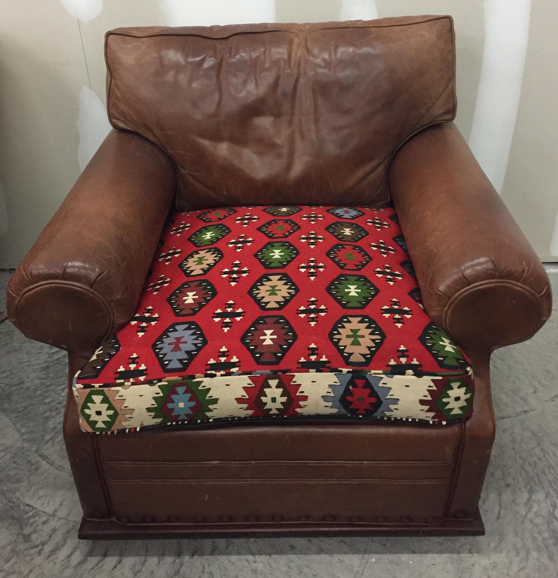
- the chair's right rolled arm located at (465, 244) real width: 0.6 feet
- the rolled leather arm located at (95, 248)_width: 0.6 feet
- the kilim upholstered seat cushion located at (276, 327) depth from viewpoint: 4.9 feet
- camera depth of the brown leather back cushion located at (281, 103): 6.1 feet
- length of the brown leather back cushion located at (281, 103): 2.4 feet
- line length the rolled leather arm located at (95, 248) to the brown leather back cushion located at (281, 103): 1.9 feet
